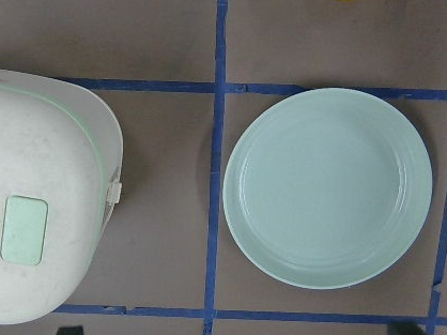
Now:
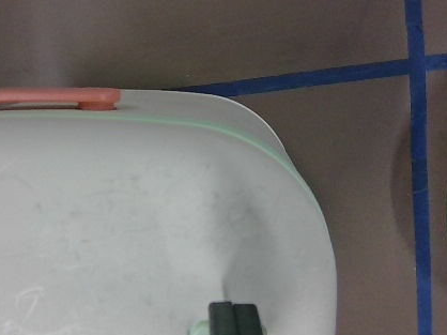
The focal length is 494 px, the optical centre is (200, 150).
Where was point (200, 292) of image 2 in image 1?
[14, 179]
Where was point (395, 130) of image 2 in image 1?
[202, 128]
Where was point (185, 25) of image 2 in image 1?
[70, 35]
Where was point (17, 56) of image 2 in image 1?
out of view
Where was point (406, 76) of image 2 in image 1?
[213, 94]
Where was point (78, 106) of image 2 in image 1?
out of view
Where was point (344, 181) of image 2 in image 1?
[166, 158]
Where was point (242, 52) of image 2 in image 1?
[106, 60]
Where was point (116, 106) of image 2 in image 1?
out of view
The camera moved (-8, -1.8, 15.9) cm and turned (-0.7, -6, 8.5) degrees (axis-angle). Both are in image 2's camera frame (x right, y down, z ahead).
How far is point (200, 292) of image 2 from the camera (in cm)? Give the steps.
Same point in image 1: (14, 179)
Lens distortion: small
With the camera's turn undone = (14, 179) rotated by (0.7, 6, -8.5) degrees = (77, 195)
Parallax in x = 77 - 200 = -123 px
Pixels from centre = 77 - 200 = -123 px
Depth = (focal length * move right - pixels from centre * move ahead) / parallax = (494 * (-8) - (-123) * 15.9) / (-123) = (-3952 - (-1955.7)) / (-123) = -1996.3 / (-123) = 16.2 cm
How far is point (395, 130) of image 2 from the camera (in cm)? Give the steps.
Same point in image 1: (202, 128)
Lens distortion: small
With the camera's turn undone = (202, 128) rotated by (0.7, 6, -8.5) degrees = (250, 118)
Parallax in x = 250 - 395 = -145 px
Pixels from centre = 250 - 200 = 50 px
Depth = (focal length * move right - pixels from centre * move ahead) / parallax = (494 * (-8) - 50 * 15.9) / (-145) = (-3952 - 795) / (-145) = -4747 / (-145) = 32.7 cm
